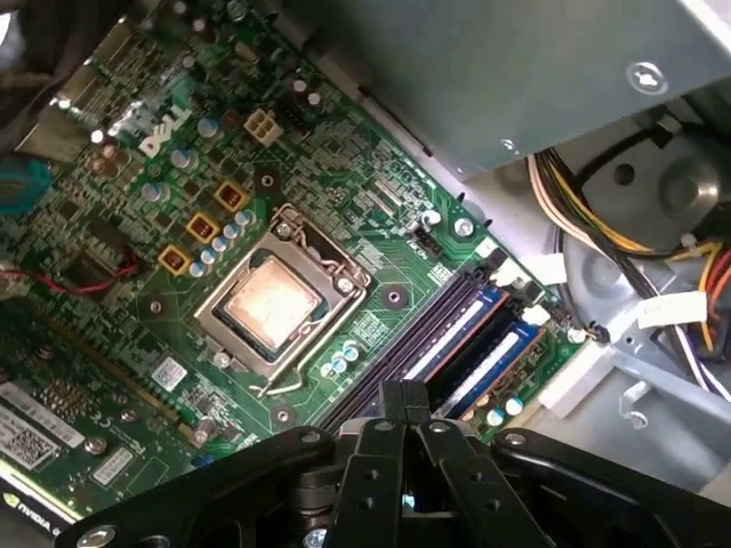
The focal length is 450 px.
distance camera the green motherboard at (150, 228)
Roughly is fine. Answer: 20 cm.
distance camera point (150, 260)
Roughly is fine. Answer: 20 cm.
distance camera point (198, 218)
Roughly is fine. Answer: 19 cm.
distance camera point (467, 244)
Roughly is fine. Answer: 20 cm.
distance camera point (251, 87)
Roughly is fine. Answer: 19 cm.
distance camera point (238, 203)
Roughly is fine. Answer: 19 cm.
